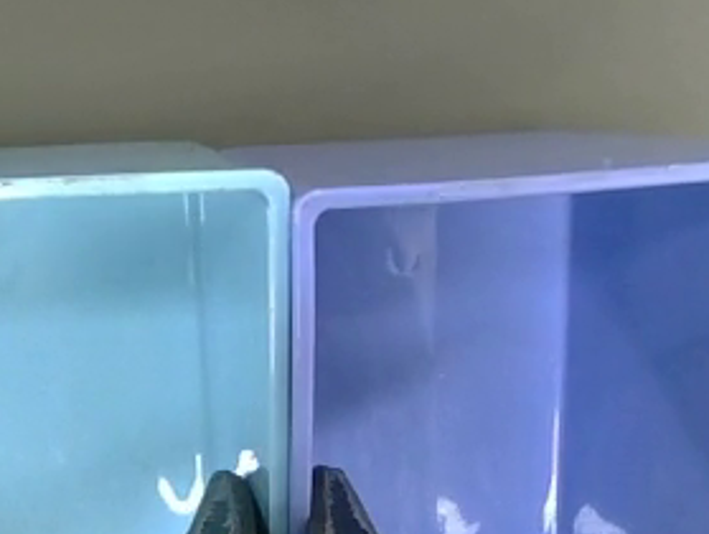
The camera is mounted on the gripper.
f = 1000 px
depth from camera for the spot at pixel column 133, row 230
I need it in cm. 17.2 cm
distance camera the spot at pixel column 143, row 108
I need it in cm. 17.4 cm
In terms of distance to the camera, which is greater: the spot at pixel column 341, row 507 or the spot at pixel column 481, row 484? the spot at pixel column 481, row 484
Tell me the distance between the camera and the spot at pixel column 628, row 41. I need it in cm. 19.6 cm
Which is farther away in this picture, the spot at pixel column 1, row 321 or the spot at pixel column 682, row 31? the spot at pixel column 682, row 31
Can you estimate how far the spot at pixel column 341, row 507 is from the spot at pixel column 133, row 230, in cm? 7.0 cm
